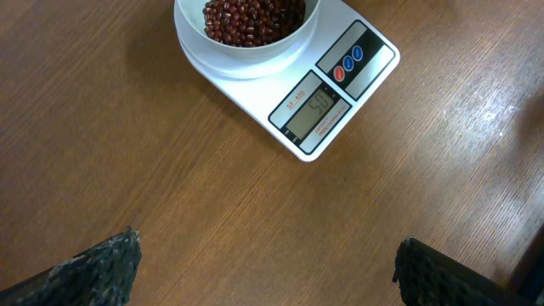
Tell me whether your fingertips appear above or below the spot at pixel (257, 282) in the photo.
above
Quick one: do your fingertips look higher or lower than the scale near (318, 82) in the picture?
lower
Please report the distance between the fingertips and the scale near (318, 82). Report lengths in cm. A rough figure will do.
22
